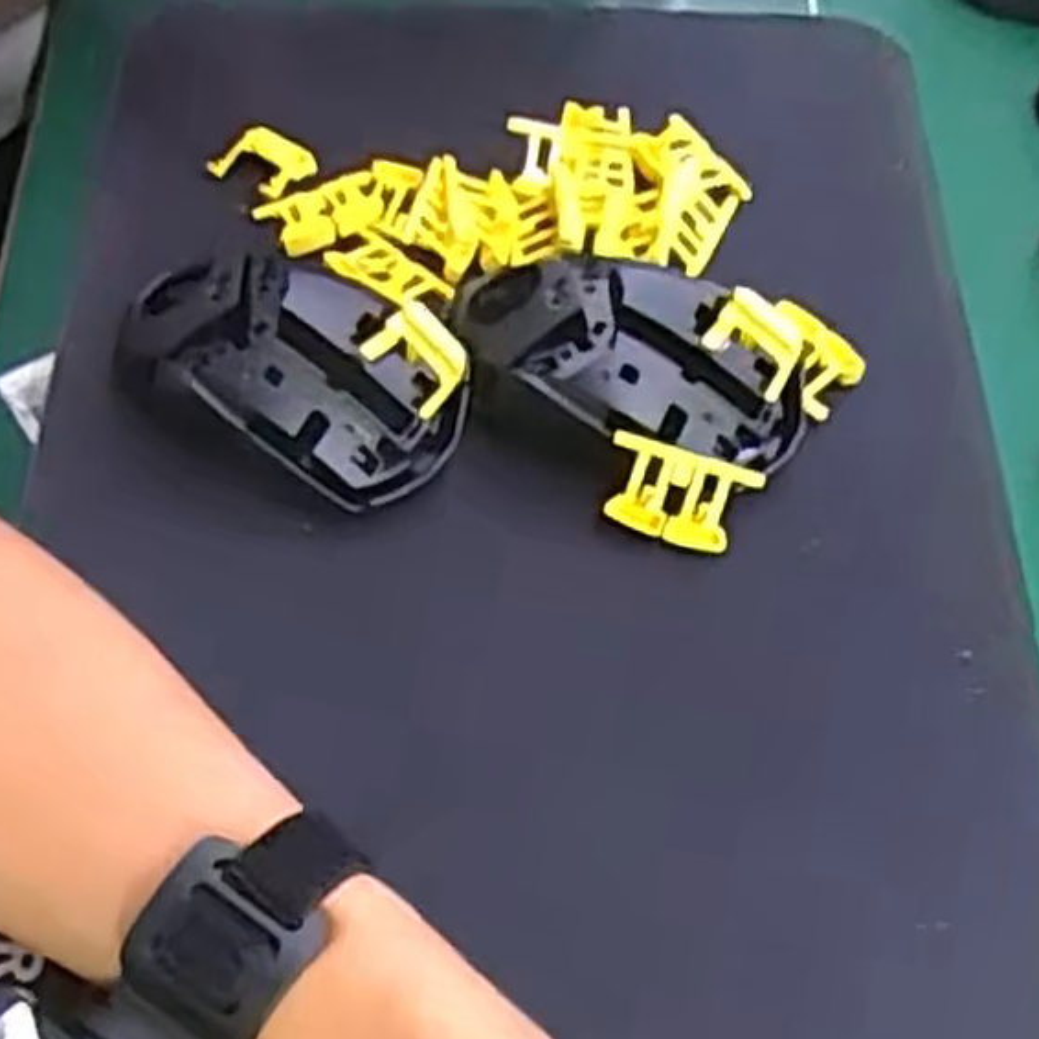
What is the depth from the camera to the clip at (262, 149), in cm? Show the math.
Edges: (205, 166), (318, 171)
Actual span across the view ≈ 4.0 cm
Span in pixels = √((318 - 205)² + (171 - 166)²) = 113 px
Focal length ≈ 1330 px
Distance from the camera = focal length · actual span / span in pixels = 1330 · 4.0 / 113 = 47.1 cm
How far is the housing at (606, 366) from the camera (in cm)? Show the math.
Edges: (451, 309), (801, 397)
Actual span across the view ≈ 11.1 cm
Span in pixels = √((801 - 451)² + (397 - 309)²) = 361 px
Distance from the camera = focal length · actual span / span in pixels = 1330 · 11.1 / 361 = 40.9 cm
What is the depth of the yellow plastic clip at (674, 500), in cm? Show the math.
Edges: (613, 437), (765, 484)
Actual span across the view ≈ 4.7 cm
Span in pixels = √((765 - 613)² + (484 - 437)²) = 159 px
Distance from the camera = focal length · actual span / span in pixels = 1330 · 4.7 / 159 = 39.3 cm
